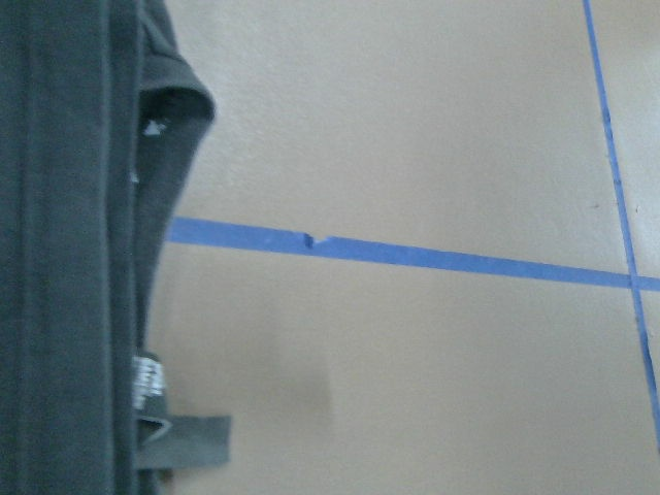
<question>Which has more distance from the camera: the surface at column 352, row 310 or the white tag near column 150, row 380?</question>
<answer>The surface at column 352, row 310.</answer>
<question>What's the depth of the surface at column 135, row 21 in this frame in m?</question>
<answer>0.171 m.</answer>
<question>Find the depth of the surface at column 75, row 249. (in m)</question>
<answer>0.143 m.</answer>
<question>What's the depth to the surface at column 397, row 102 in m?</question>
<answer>0.256 m.</answer>
